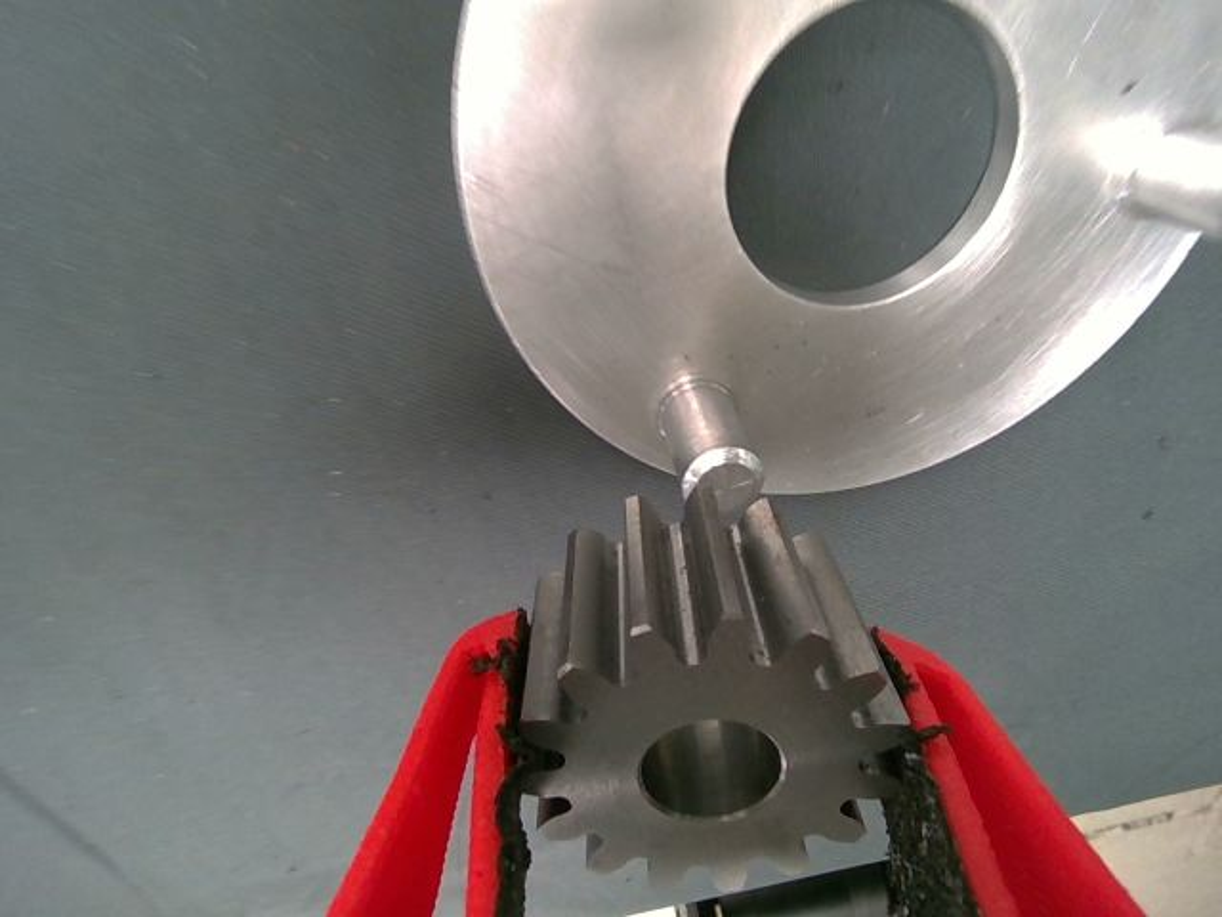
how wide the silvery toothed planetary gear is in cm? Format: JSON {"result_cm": 4.0}
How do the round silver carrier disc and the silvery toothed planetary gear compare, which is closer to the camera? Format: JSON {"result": "silvery toothed planetary gear"}
